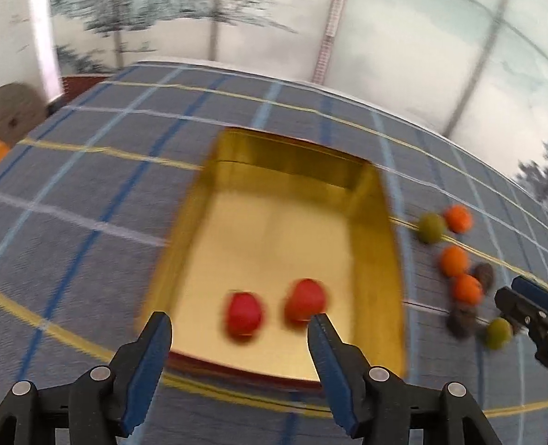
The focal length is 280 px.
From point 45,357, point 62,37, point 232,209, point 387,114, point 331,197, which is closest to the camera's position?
point 45,357

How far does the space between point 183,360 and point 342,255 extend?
0.591 ft

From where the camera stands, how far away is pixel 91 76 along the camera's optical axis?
114.0cm

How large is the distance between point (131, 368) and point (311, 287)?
0.513ft

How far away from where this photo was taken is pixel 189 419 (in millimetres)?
150

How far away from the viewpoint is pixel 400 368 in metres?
0.159

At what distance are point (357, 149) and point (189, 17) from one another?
99.5cm

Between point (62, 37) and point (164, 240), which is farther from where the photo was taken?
point (62, 37)

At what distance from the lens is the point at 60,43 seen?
975mm

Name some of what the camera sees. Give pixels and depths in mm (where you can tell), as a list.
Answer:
- gold tin [394, 282]: 211 mm
- blue-grey plaid tablecloth [62, 227]: 222 mm
- round millstone [6, 114]

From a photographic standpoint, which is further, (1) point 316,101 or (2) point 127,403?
(1) point 316,101

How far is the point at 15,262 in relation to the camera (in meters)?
0.184

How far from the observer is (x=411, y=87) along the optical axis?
78.3cm

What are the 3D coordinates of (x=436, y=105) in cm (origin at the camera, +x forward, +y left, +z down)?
(79.6, -56.1, -40.0)

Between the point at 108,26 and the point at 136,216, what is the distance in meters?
1.309

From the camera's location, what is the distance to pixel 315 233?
28.0cm

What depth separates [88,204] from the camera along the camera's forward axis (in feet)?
0.809

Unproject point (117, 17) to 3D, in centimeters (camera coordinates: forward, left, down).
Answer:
(89.6, 66.6, -96.8)
